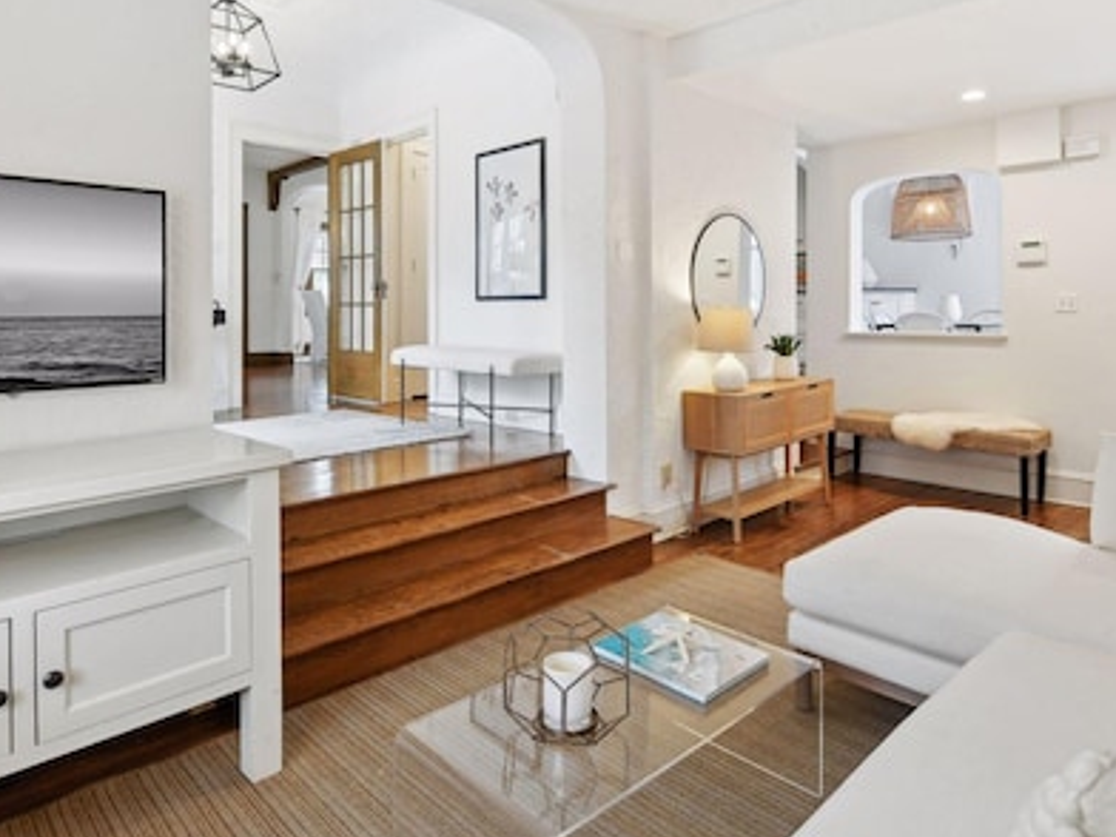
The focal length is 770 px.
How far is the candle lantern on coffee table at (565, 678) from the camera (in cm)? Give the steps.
Edges: (499, 679), (633, 679)
True span ≈ 30.8 cm
Span in the image = 633 - 499 = 134 px
Depth = focal length * true span / span in the image = 770 * 30.8 / 134 = 177.0 cm
